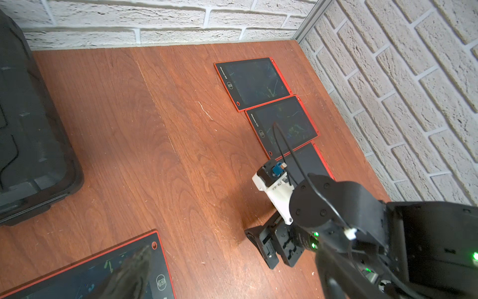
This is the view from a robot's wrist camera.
<question>How far should I advance the hand so its fingertips are level with the writing tablet at [75, 282]?</question>
<answer>Approximately 65 millimetres.</answer>
<question>How far should I advance the hand so its fingertips are level with the black case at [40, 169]?</question>
<answer>Approximately 103 millimetres.</answer>
<question>left/right distance from the fingertips to the writing tablet at [75, 282]</question>
<answer>Left: 218 millimetres.</answer>
<question>Horizontally speaking, is the black case right of the tool tip?</question>
<answer>Nope.</answer>
